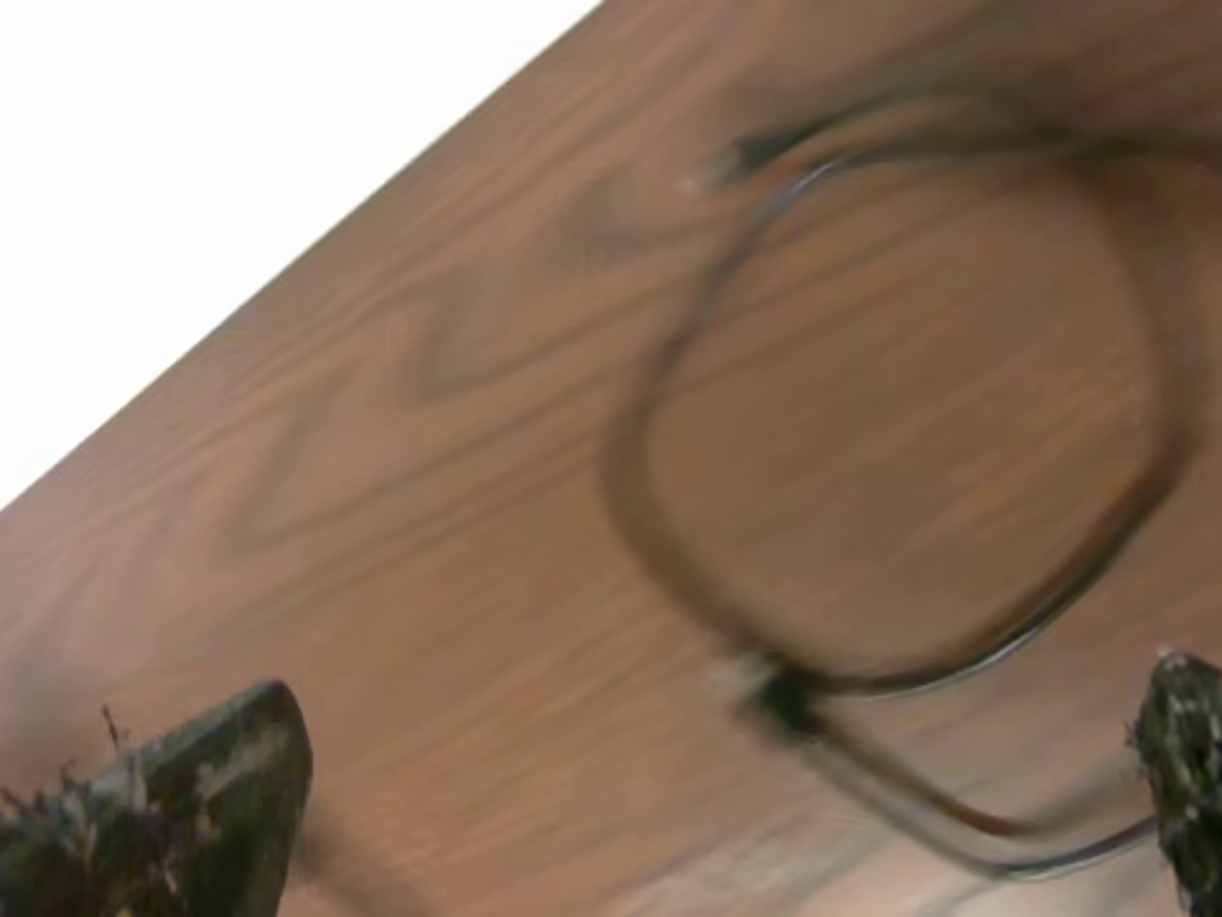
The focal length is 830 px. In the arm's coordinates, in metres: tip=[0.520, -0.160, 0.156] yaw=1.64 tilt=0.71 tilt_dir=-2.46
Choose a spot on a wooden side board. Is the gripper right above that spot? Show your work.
Wooden side board: at (322, 523)
Going straight down, the gripper lands at: (950, 644)
Error right in the image ≈ -0.270 m
Error up in the image ≈ 0.039 m
Image right, in the arm's axes = (cos(yaw), sin(yaw)) = (cos(1.64), sin(1.64)) = (-0.069, 0.998)
Image up, in the arm's axes = (-sin(yaw), cos(yaw)) = (-0.998, -0.069)
Move = error right · image right + error up · image up = -0.270 · (-0.069, 0.998) + 0.039 · (-0.998, -0.069) = (-0.020, -0.272) m
Goal = tip + move = (0.520, -0.160) + (-0.020, -0.272) = (0.500, -0.432) m
Length of the move = √((-0.020)² + (-0.272)²) = 0.273 m
Lined up (within 0.02 m)? 0.273 ≥ 0.02, so no
